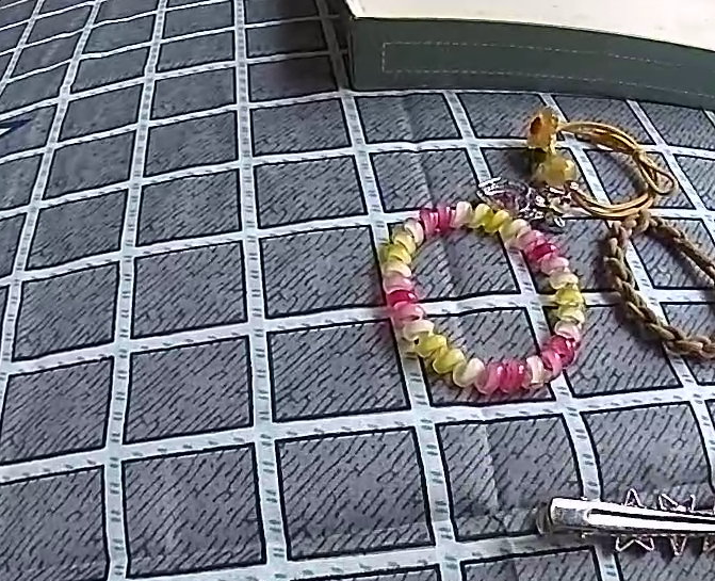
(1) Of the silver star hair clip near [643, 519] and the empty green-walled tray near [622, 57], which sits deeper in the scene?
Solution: The empty green-walled tray
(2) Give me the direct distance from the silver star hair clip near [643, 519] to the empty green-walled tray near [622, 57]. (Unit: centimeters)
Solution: 20 centimeters
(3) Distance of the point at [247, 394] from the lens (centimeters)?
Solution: 18 centimeters
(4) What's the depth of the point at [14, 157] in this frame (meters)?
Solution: 0.27 meters
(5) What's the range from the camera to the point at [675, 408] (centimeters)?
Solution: 18 centimeters
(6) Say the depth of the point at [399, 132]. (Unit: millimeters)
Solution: 258 millimeters
